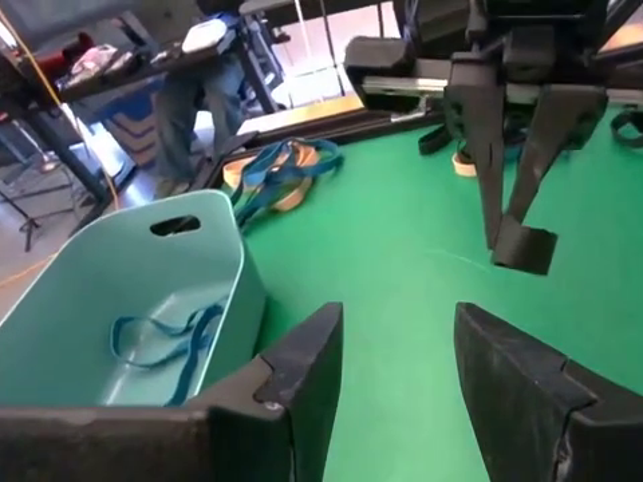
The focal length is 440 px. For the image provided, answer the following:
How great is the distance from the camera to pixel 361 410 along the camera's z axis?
0.334m

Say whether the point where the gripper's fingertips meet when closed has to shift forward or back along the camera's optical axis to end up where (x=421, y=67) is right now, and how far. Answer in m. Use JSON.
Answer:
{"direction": "forward", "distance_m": 0.119}

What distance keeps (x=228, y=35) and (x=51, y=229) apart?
182.0 cm

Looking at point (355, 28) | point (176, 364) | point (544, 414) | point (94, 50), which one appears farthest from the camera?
point (94, 50)

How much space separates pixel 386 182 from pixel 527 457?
0.489 m

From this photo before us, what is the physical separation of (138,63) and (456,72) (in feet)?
7.097

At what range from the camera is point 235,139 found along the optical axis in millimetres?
761

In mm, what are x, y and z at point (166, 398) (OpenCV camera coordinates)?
(-141, 145, 412)

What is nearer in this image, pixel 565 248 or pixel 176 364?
pixel 565 248

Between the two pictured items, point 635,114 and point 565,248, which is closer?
point 635,114

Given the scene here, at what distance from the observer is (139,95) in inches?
115.65

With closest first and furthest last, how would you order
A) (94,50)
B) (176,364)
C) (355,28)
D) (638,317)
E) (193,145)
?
1. (638,317)
2. (176,364)
3. (355,28)
4. (94,50)
5. (193,145)

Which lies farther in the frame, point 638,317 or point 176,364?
point 176,364

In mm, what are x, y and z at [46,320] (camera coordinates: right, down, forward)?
(-247, 72, 413)

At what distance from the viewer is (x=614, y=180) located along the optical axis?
1.332ft

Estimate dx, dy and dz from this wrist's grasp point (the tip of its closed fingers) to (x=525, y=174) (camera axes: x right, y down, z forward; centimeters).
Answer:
(7.5, -5.1, 8.6)

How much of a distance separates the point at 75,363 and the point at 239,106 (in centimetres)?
216.1

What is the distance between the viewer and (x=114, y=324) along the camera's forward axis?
0.467 meters

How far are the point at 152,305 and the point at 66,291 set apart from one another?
0.292ft

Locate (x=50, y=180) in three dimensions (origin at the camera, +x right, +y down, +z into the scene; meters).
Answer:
(-2.085, -0.470, 3.548)

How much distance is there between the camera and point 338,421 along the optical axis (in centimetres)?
33.5

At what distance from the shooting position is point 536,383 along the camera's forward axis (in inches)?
2.53

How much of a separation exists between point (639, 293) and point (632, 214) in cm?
9.2

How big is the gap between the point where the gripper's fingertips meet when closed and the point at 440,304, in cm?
28.6

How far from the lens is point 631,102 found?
0.187 m

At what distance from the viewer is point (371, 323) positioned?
39.2 cm

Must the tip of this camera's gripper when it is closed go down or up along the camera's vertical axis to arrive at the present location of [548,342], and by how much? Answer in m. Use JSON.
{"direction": "down", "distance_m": 0.057}
